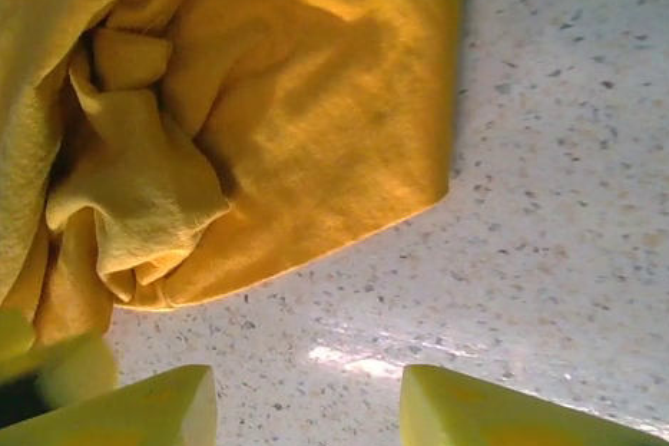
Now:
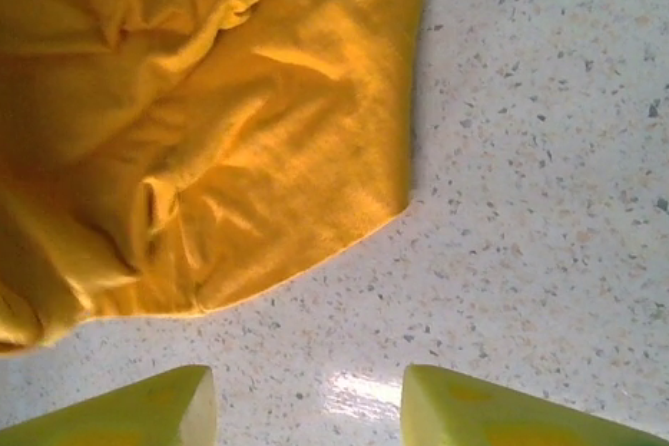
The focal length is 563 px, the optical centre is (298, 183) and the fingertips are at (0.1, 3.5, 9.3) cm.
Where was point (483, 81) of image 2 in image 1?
[531, 33]
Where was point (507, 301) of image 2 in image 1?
[543, 314]
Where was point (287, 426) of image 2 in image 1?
[262, 439]
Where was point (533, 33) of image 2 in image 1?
out of view
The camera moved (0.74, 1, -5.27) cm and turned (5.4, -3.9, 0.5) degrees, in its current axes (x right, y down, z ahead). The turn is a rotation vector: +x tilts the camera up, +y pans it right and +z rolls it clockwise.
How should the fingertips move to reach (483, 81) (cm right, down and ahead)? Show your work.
Match in image 1: (531, 33)
Lens distortion: small
Without the rotation = (531, 33) rotated by (-5.4, 3.9, -0.5) degrees = (571, 83)
Parallax in x = 571 − 483 = 88 px
Pixels from centre = 571 − 298 = 273 px
Depth = (focal length × move right − pixels from centre × move ahead) ÷ parallax = (563 × 0.74 − 273 × (-5.27)) ÷ 88 = (416.62 − (-1438.71)) ÷ 88 = 1855.33 ÷ 88 = 21.1 cm
Right of the camera = (x − centre x) × depth ÷ focal length = (483 − 298) × 21.1 ÷ 563 = 6.9 cm
Down from the camera = (y − centre y) × depth ÷ focal length = (81 − 183) × 21.1 ÷ 563 = -3.8 cm
Offset = (right, down, depth) − fingertips = (6.9, -3.8, 21.1) − (0.1, 3.5, 9.3) = (6.8, -7.3, 11.8) cm
Would closing now pinch that exact spot? no
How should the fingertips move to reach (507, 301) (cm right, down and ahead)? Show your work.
Match in image 1: (543, 314)
Lens distortion: small
Without the rotation = (543, 314) rotated by (-5.4, 3.9, -0.5) degrees = (599, 374)
Parallax in x = 599 − 507 = 92 px
Pixels from centre = 599 − 298 = 301 px
Depth = (focal length × move right − pixels from centre × move ahead) ÷ parallax = (563 × 0.74 − 301 × (-5.27)) ÷ 92 = (416.62 − (-1586.27)) ÷ 92 = 2002.89 ÷ 92 = 21.8 cm
Right of the camera = (x − centre x) × depth ÷ focal length = (507 − 298) × 21.8 ÷ 563 = 8.1 cm
Down from the camera = (y − centre y) × depth ÷ focal length = (301 − 183) × 21.8 ÷ 563 = 4.6 cm
Offset = (right, down, depth) − fingertips = (8.1, 4.6, 21.8) − (0.1, 3.5, 9.3) = (8.0, 1.1, 12.5) cm
Would closing now pinch that exact spot? no
